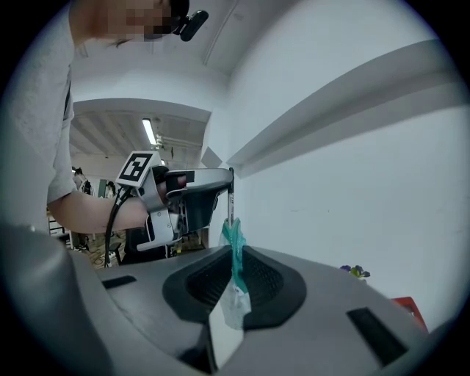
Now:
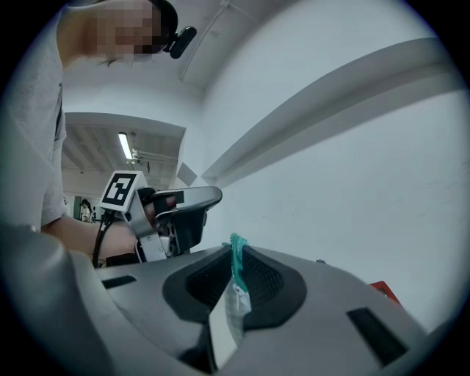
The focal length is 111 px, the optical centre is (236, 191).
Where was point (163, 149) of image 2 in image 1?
[187, 135]
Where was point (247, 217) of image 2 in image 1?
[274, 208]
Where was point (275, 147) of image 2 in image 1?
[312, 134]
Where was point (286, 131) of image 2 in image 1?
[326, 117]
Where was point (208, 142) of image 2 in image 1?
[235, 126]
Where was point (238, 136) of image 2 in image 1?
[271, 119]
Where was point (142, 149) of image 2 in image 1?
[166, 135]
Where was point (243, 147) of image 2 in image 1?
[275, 132]
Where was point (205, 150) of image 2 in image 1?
[232, 135]
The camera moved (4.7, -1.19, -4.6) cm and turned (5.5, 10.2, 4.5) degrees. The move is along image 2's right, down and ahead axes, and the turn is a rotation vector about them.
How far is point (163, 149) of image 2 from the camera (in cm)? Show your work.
Same point in image 1: (187, 135)
Lens distortion: too large to triangulate
Depth by eye ≈ 299.6 cm
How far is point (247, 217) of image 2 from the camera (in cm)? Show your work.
Same point in image 1: (274, 208)
Lens distortion: small
Without the rotation = (274, 208) rotated by (-5.5, -10.2, -4.5) degrees = (255, 216)
Shift in x = 255 − 247 = 8 px, too small to triangulate
Depth by eye ≈ 73.2 cm
